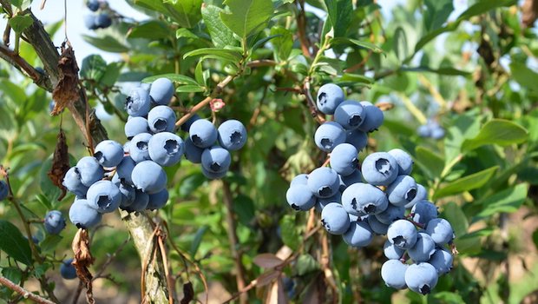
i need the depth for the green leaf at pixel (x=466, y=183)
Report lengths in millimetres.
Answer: 518 mm
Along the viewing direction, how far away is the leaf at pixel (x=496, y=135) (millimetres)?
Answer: 519 mm
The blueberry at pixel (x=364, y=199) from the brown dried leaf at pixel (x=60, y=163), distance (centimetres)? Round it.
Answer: 14 cm
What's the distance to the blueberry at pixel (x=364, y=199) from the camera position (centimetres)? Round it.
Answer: 37 cm
